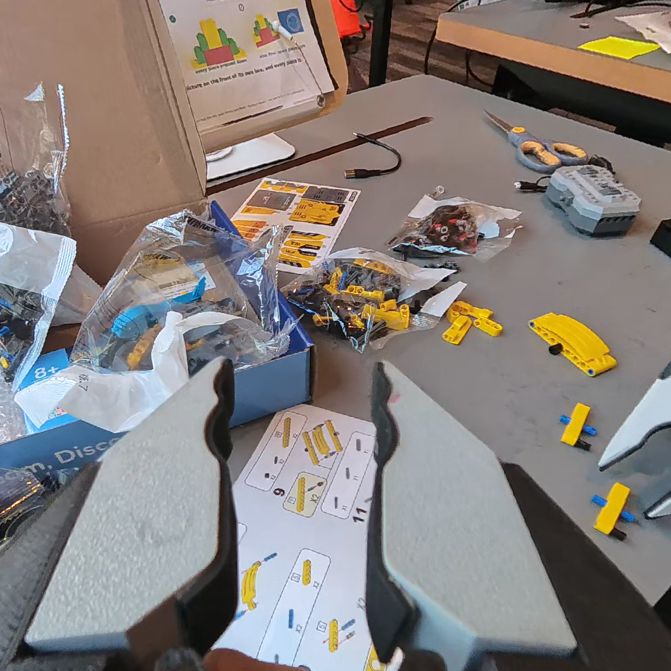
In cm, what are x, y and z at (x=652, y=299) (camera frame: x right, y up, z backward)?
(28.9, 2.6, -46.2)

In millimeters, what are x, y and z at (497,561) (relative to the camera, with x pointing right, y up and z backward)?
(25, -36, -70)

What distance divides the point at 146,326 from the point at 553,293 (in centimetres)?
36.8

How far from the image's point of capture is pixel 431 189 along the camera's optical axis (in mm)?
622

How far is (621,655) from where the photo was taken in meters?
0.058

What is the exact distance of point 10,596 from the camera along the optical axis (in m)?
0.059

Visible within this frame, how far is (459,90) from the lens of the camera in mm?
903

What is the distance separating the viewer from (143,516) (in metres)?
0.075

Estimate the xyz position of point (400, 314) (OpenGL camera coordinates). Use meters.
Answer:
(0.055, 0.013, -0.425)

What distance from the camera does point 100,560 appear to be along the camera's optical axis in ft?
0.216

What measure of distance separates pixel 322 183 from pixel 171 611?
2.026 feet

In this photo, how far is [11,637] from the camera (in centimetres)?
5.4

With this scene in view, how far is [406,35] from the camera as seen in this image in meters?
3.963

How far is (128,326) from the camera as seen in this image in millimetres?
280
